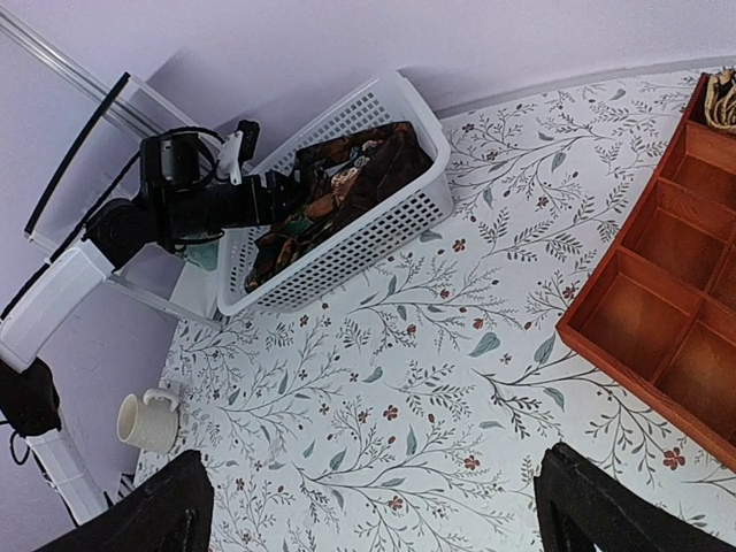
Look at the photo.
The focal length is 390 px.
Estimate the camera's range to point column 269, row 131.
72.9 cm
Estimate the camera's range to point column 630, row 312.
29.2 cm
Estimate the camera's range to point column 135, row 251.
37.6 cm
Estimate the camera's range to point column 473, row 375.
36.2 cm
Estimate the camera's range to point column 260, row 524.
41.5 cm
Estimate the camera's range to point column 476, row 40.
45.8 cm
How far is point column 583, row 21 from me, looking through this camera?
37.7 cm
